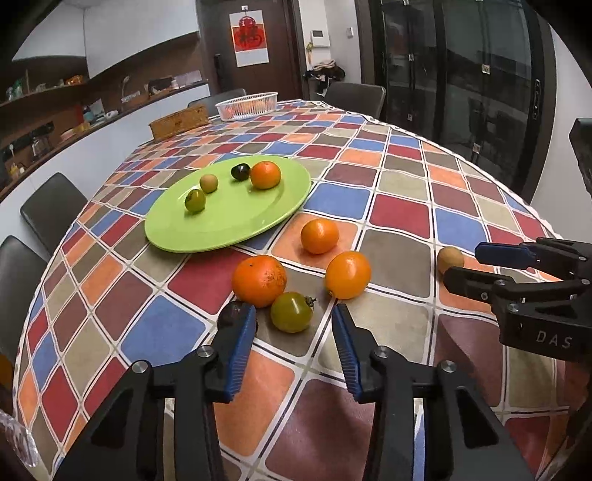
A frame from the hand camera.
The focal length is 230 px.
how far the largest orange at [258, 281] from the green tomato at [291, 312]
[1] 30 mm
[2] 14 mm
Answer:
[1] 30 mm
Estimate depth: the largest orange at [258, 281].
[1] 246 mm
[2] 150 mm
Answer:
[2] 150 mm
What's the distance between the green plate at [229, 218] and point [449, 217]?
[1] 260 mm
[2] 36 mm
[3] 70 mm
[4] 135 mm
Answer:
[1] 260 mm
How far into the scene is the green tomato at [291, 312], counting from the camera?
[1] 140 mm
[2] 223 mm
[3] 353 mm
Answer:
[1] 140 mm
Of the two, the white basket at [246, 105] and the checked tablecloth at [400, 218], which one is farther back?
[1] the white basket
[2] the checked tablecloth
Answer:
[1] the white basket
